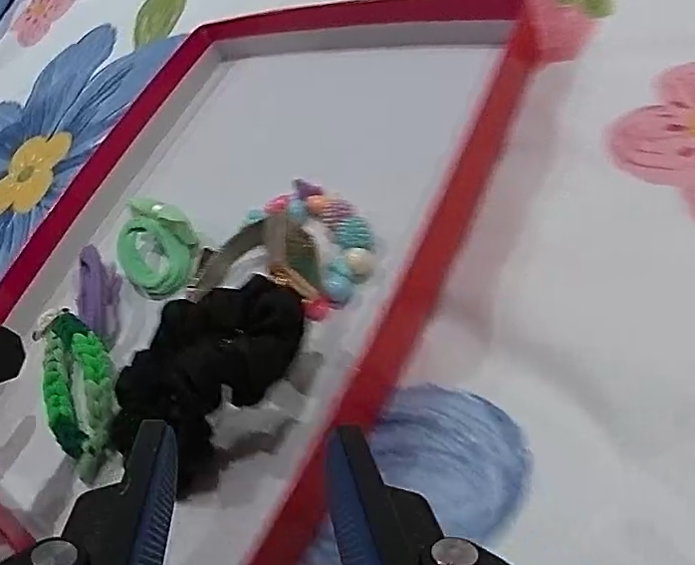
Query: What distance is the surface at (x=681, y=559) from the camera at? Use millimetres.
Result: ~128 millimetres
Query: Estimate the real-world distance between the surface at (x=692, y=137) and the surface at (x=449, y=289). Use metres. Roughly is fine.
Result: ~0.11 metres
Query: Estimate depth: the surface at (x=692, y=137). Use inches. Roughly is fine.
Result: ~8 inches
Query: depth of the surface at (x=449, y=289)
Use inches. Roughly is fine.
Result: ~8 inches
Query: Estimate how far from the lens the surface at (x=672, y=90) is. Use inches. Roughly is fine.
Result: ~8 inches
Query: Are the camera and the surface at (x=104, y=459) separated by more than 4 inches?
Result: yes
